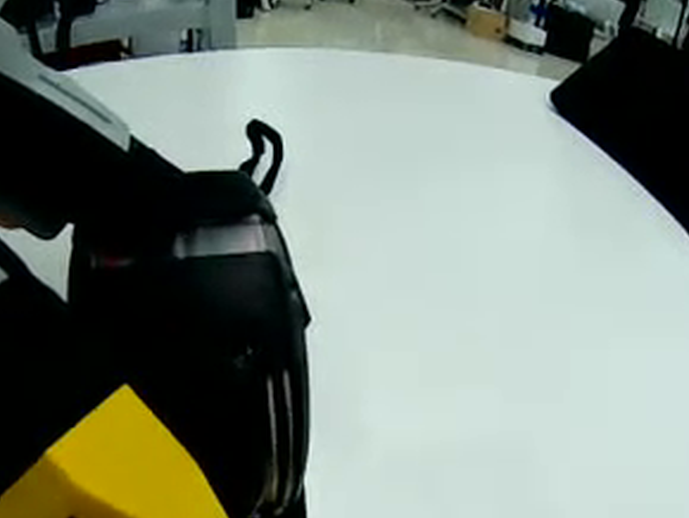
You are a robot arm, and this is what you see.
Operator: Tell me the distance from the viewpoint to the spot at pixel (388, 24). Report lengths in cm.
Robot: Approximately 400.6 centimeters.
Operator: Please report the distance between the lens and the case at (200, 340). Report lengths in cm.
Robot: Approximately 7.8 centimeters.
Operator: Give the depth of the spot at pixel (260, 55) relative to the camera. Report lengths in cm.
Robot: Approximately 45.0 centimeters.
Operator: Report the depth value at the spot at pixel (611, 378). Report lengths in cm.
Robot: Approximately 19.6 centimeters.
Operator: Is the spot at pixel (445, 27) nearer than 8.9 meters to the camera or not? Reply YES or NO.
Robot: YES.
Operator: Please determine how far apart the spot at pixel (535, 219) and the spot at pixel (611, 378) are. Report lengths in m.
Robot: Approximately 0.113 meters.
